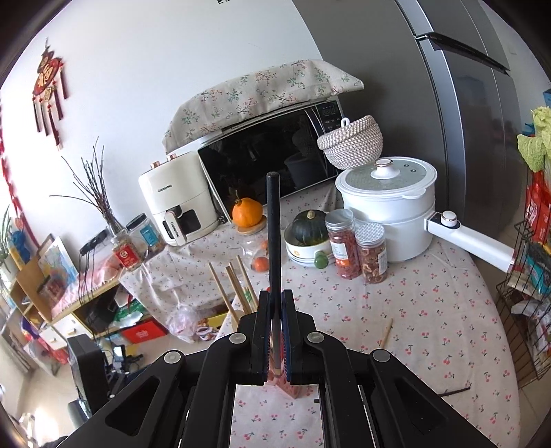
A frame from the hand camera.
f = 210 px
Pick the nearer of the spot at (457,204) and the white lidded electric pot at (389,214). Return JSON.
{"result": "white lidded electric pot at (389,214)"}
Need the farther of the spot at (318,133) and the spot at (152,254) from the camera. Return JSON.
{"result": "spot at (152,254)"}
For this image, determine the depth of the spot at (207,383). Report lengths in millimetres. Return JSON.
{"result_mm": 55}
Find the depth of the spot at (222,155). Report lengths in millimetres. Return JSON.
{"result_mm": 542}
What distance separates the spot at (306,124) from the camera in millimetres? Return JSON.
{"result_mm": 548}
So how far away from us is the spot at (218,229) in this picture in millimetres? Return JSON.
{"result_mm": 710}
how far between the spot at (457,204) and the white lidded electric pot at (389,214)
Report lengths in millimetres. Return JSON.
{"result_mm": 335}
